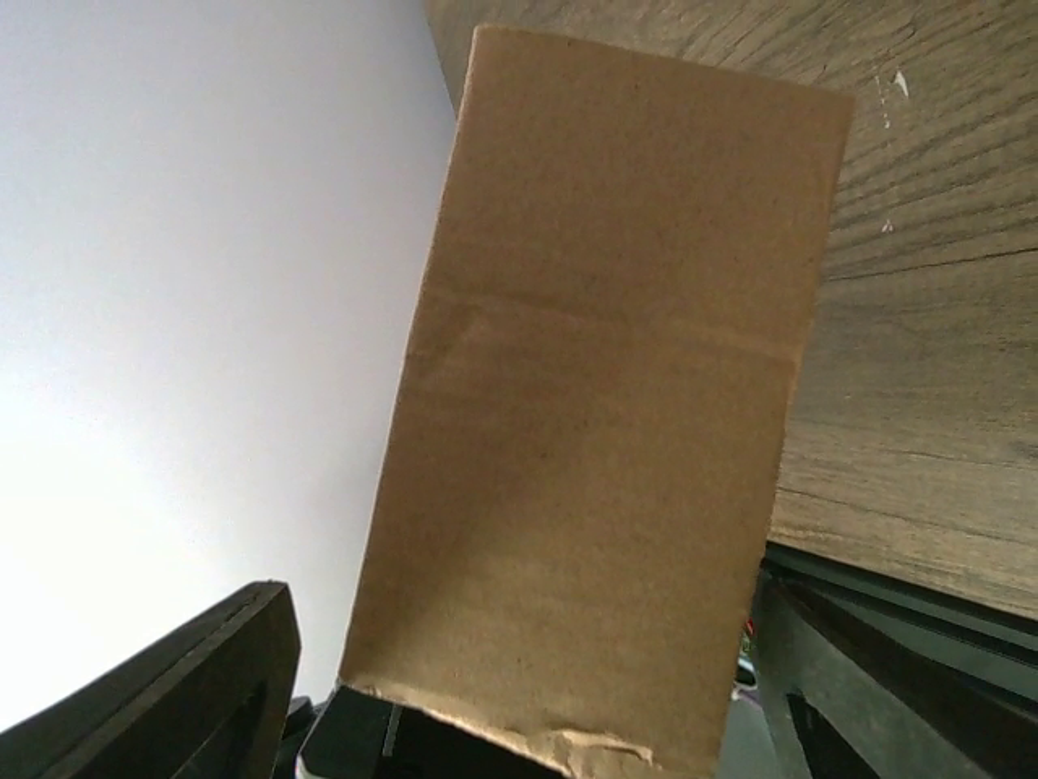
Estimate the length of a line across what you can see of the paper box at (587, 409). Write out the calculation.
Actual size ≈ 4.7 cm
Edges: (404, 371), (779, 450)
Apparent size = √((779 − 404)² + (450 − 371)²) = 383 px
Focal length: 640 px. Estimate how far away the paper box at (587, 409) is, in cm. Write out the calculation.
Depth = focal length × actual size ÷ apparent size = 640 × 4.7 ÷ 383 = 7.9 cm
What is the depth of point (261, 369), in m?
0.697
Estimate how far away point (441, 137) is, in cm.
77.4
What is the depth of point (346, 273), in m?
0.731
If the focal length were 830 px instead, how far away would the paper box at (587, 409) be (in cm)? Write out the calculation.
Depth = focal length × actual size ÷ apparent size = 830 × 4.7 ÷ 383 = 10.2 cm
